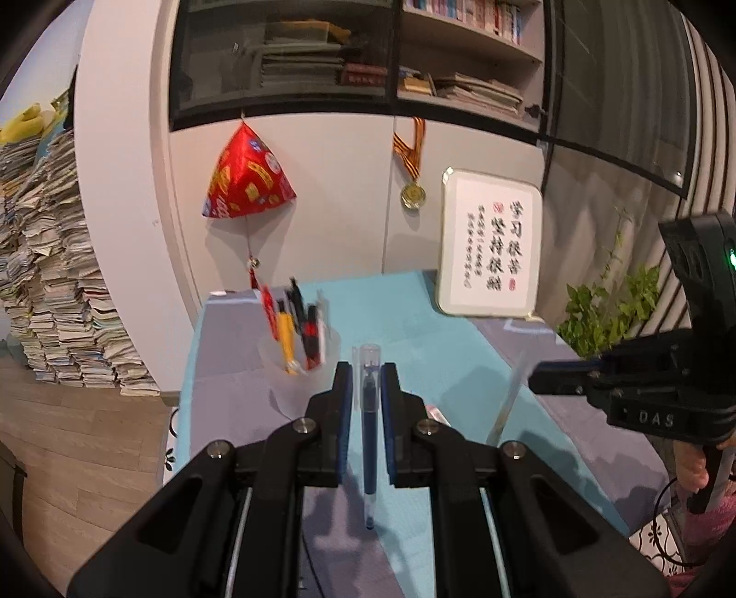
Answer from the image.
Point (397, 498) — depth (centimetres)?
21.8
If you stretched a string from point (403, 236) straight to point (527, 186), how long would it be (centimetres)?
38.6
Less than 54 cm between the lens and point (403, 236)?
Nope
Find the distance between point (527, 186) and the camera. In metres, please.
0.419
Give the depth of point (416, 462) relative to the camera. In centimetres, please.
6.9
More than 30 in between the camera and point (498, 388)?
Nope
